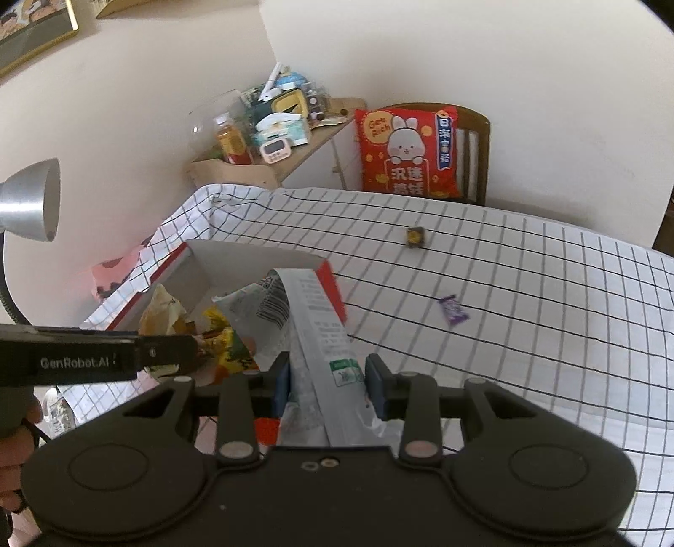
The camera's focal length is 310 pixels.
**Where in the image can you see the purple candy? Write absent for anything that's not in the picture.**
column 453, row 310

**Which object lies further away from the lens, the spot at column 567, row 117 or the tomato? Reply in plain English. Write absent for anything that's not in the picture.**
absent

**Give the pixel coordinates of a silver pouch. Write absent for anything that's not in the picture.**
column 320, row 328

